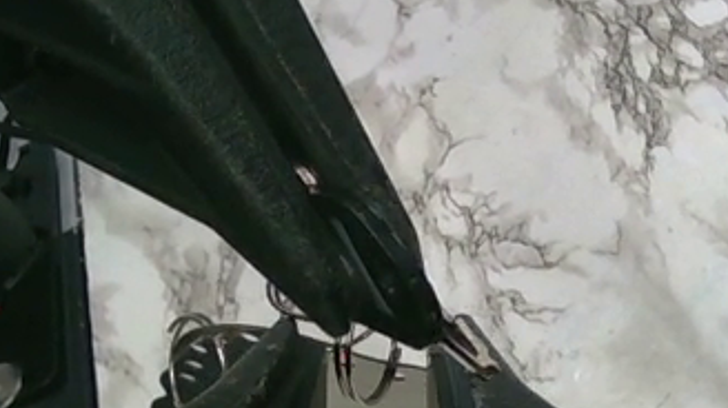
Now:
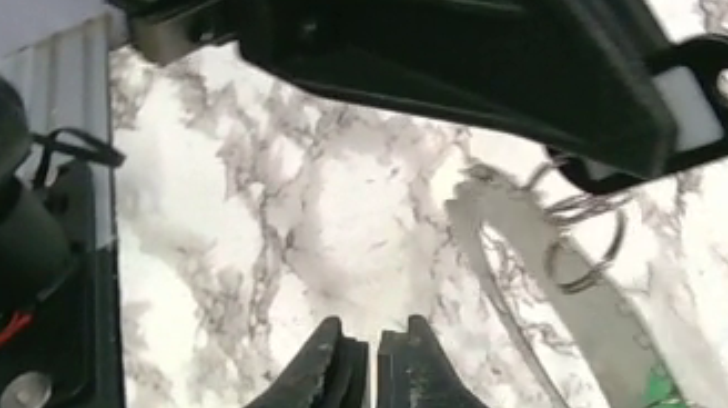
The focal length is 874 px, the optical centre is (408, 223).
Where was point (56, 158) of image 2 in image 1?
[15, 142]
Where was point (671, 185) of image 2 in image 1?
[639, 139]
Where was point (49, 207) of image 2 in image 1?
[10, 192]
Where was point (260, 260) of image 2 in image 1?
hidden
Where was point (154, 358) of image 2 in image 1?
[123, 342]
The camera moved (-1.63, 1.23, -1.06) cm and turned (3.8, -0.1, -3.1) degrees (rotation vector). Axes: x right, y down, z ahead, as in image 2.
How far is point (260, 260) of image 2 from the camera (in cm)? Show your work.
In image 1: hidden, so can't triangulate
Estimated depth ≈ 46.9 cm
